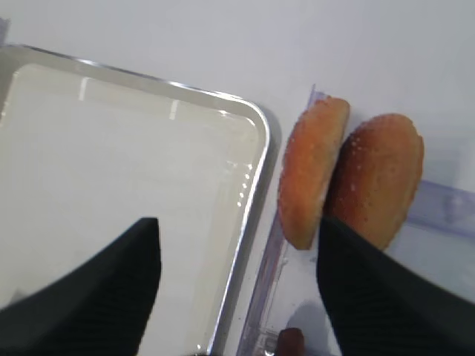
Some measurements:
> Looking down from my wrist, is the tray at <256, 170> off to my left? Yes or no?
No.
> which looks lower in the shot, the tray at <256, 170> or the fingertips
The fingertips.
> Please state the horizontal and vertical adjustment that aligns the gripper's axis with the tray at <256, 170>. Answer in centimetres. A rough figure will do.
1cm to the right and 4cm down.
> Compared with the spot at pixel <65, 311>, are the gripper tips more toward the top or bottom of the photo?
Top.
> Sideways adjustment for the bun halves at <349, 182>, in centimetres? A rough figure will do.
6cm to the right.
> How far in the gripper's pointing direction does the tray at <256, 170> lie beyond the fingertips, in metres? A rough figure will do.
Roughly 0.16m.
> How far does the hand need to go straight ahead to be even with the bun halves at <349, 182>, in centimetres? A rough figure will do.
Roughly 8cm.
